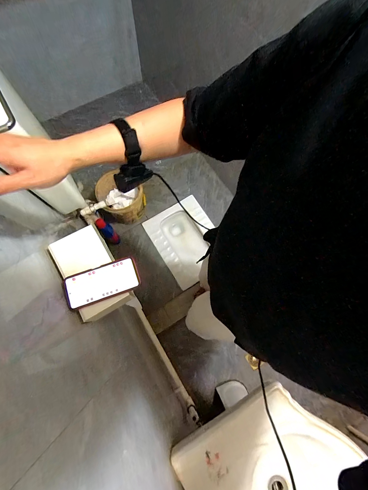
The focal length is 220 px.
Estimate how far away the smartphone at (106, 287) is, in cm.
50.2
